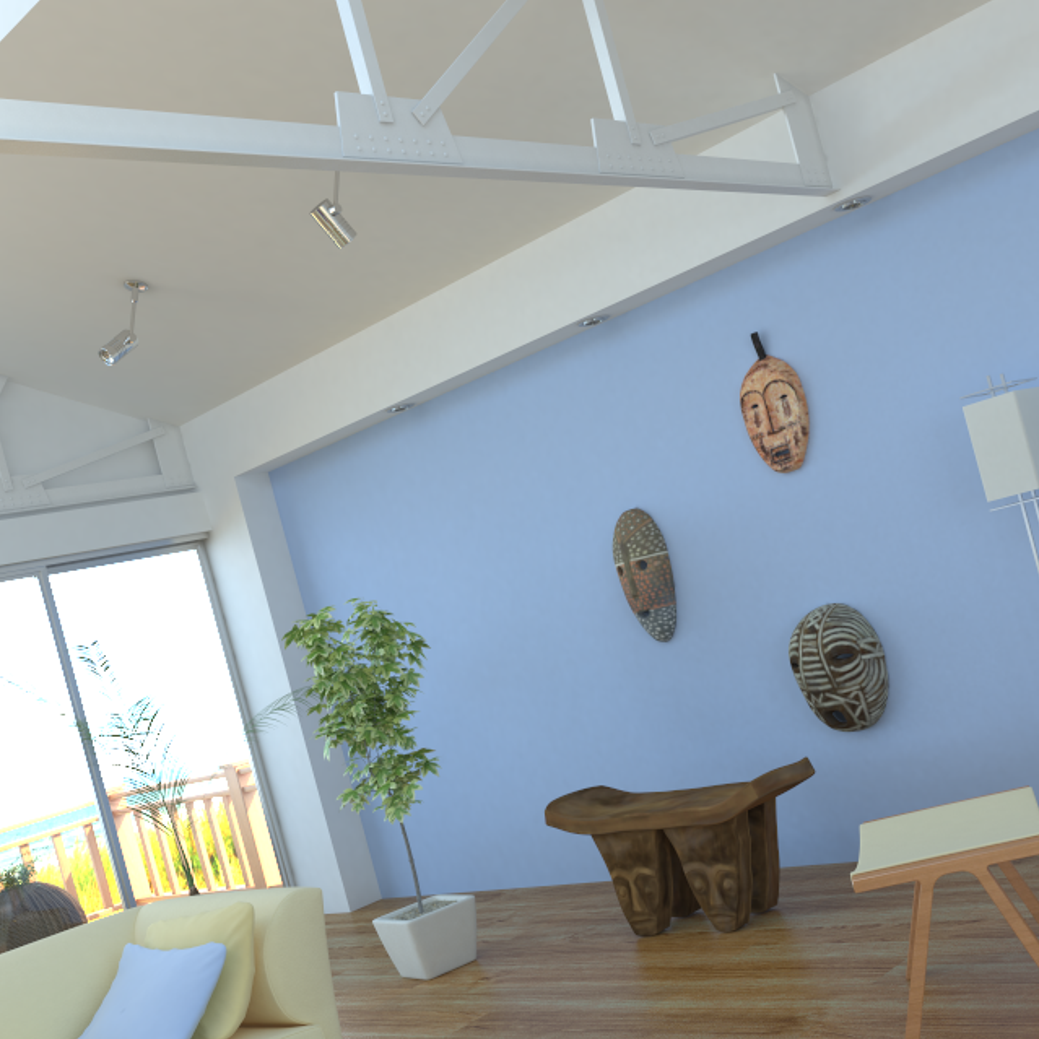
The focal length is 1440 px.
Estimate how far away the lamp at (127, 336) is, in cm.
578.6
